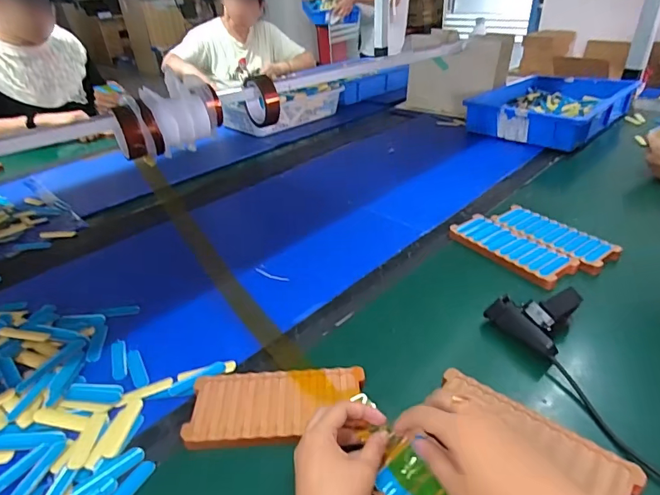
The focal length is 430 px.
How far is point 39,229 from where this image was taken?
0.801 metres

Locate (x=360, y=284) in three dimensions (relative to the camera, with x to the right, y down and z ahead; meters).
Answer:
(0.043, 0.052, 0.595)

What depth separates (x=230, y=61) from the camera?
189.3 cm

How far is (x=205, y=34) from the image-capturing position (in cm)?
183.6

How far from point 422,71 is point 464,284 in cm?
87.6

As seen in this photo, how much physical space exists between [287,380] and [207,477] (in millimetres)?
115

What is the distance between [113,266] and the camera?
0.644 meters

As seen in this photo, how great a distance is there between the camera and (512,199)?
0.794 metres

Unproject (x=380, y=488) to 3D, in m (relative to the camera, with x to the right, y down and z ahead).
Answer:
(0.041, 0.195, 0.345)

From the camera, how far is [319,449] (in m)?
0.331

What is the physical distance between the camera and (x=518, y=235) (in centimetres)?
66.0

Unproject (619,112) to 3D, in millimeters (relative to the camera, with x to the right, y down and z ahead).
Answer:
(783, -364, 1152)

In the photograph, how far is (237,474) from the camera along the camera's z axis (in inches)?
14.77

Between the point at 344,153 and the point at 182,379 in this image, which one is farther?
the point at 344,153

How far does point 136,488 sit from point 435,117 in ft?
3.738

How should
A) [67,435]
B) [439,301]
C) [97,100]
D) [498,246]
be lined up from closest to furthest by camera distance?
[67,435]
[439,301]
[498,246]
[97,100]

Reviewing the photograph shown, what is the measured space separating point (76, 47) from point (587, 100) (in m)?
1.722

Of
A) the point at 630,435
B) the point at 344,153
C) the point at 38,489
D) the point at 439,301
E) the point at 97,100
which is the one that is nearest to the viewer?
the point at 38,489

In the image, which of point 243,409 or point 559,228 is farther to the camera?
point 559,228

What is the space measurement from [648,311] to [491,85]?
771 mm

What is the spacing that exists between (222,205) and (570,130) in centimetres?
76.0

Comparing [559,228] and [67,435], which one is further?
[559,228]

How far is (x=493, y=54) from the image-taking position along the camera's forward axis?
3.702ft
